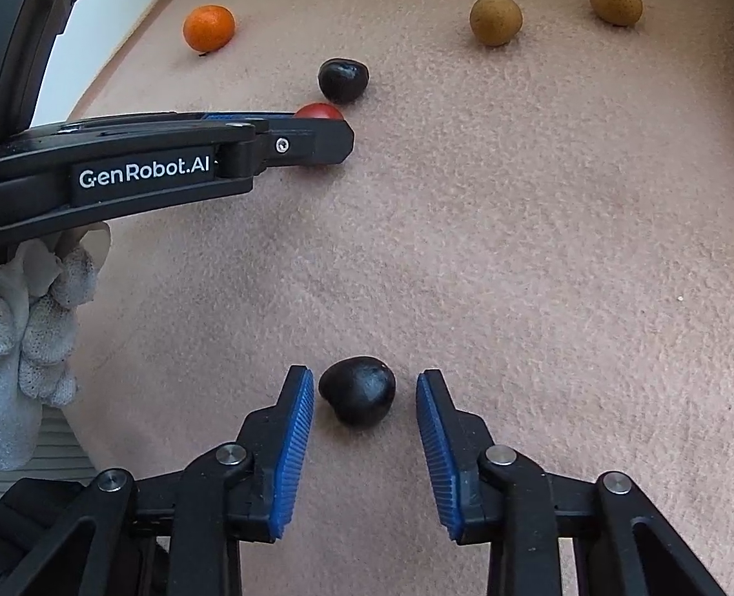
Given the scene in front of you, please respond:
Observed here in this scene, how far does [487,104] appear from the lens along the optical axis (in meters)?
0.147

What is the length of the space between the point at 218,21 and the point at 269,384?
22.9 cm

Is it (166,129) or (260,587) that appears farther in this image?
(260,587)

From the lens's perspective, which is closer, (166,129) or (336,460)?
(166,129)

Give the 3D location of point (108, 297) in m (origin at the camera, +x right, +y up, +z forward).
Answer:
(-0.148, -0.001, 0.194)

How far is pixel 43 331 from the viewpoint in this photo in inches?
3.96

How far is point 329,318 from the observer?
146 millimetres

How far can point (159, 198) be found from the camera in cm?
7.9

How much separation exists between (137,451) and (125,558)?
0.141 meters

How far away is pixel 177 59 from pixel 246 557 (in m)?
0.317

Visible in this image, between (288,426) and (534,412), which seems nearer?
(288,426)

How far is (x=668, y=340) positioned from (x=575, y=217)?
5.6 cm

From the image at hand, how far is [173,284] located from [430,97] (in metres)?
0.148

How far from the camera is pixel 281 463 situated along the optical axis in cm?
7.6

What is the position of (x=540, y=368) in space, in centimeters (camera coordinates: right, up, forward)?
(5.6, -2.3, 11.8)

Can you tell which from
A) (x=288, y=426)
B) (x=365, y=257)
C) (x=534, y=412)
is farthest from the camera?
(x=365, y=257)

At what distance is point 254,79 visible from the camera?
19.7 cm

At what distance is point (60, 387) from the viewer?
0.117 m

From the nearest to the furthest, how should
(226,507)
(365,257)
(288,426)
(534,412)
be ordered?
(226,507) → (288,426) → (534,412) → (365,257)

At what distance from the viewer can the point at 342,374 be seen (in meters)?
0.122

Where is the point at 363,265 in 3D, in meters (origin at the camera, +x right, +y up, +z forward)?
(-0.001, 0.012, 0.148)

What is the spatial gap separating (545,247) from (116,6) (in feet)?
1.348

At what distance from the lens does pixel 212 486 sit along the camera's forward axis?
2.57 inches
